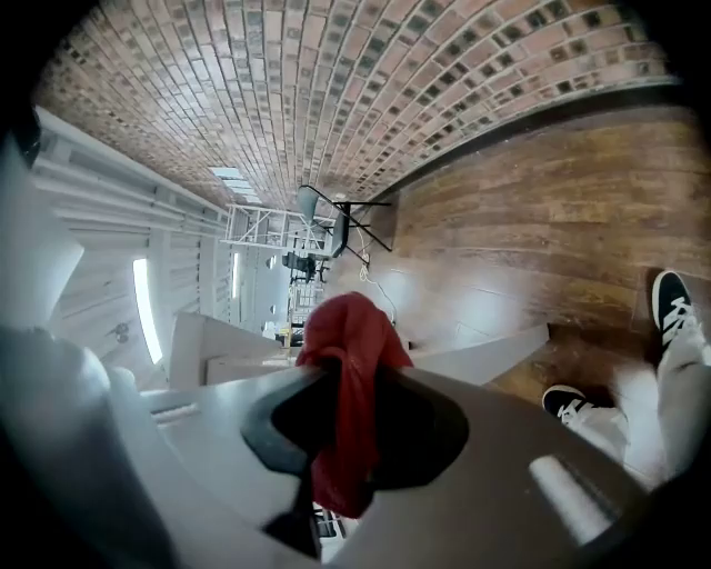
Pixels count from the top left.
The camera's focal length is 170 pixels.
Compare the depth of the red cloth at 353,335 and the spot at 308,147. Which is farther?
It would be the spot at 308,147.
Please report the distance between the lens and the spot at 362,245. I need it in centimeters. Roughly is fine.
About 188 cm from the camera.
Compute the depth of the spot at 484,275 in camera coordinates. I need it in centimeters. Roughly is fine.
I'd estimate 58 cm.
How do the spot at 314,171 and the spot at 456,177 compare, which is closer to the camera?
The spot at 456,177, I think.
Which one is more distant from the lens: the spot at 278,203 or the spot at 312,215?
The spot at 278,203 is more distant.
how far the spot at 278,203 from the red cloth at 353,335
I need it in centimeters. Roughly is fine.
Looks like 255 cm.
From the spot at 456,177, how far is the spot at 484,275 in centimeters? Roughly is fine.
Just about 53 cm.
